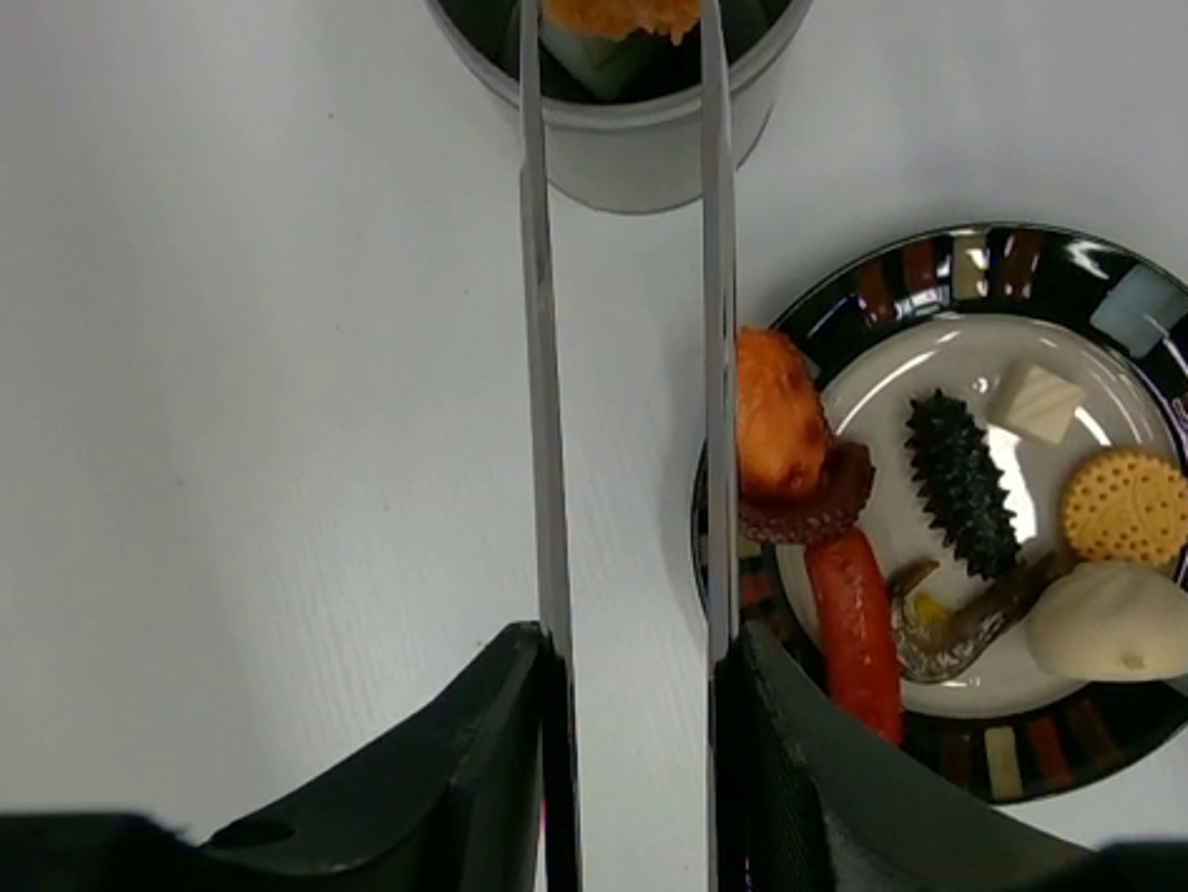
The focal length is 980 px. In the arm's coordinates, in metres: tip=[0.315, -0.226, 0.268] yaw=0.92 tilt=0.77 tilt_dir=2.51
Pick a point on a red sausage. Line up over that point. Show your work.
Red sausage: at (845, 571)
Going straight down, the gripper lands at: (655, 505)
Error right in the picture ≈ 0.071 m
Error up in the picture ≈ -0.022 m
Picture right, in the arm's axes = (cos(yaw), sin(yaw)) = (cos(0.92), sin(0.92)) = (0.606, 0.796)
Picture up, in the arm's axes = (-sin(yaw), cos(yaw)) = (-0.796, 0.606)
Move = error right · picture right + error up · picture up = 0.071 · (0.606, 0.796) + (-0.022) · (-0.796, 0.606) = (0.061, 0.043) m
Goal = tip + move = (0.315, -0.226) + (0.061, 0.043) = (0.376, -0.183) m
Length of the move = √(0.061² + 0.043²) = 0.075 m
Lined up before the move (within 0.02 m)? 0.075 ≥ 0.02, so no
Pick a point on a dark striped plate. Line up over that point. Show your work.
Dark striped plate: at (1088, 287)
Going straight down, the gripper lands at: (655, 505)
Error right in the picture ≈ 0.160 m
Error up in the picture ≈ 0.083 m
Picture right, in the arm's axes = (cos(yaw), sin(yaw)) = (cos(0.92), sin(0.92)) = (0.606, 0.796)
Picture up, in the arm's axes = (-sin(yaw), cos(yaw)) = (-0.796, 0.606)
Move = error right · picture right + error up · picture up = 0.160 · (0.606, 0.796) + 0.083 · (-0.796, 0.606) = (0.031, 0.178) m
Goal = tip + move = (0.315, -0.226) + (0.031, 0.178) = (0.346, -0.048) m
Length of the move = √(0.031² + 0.178²) = 0.181 m
Lined up before the move (within 0.02 m)? 0.181 ≥ 0.02, so no
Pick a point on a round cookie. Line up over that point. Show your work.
Round cookie: at (1128, 508)
Going straight down, the gripper lands at: (655, 505)
Error right in the picture ≈ 0.180 m
Error up in the picture ≈ 0.000 m
Picture right, in the arm's axes = (cos(yaw), sin(yaw)) = (cos(0.92), sin(0.92)) = (0.606, 0.796)
Picture up, in the arm's axes = (-sin(yaw), cos(yaw)) = (-0.796, 0.606)
Move = error right · picture right + error up · picture up = 0.180 · (0.606, 0.796) + 0.000 · (-0.796, 0.606) = (0.109, 0.143) m
Goal = tip + move = (0.315, -0.226) + (0.109, 0.143) = (0.424, -0.083) m
Length of the move = √(0.109² + 0.143²) = 0.180 m
Lined up before the move (within 0.02 m)? 0.180 ≥ 0.02, so no
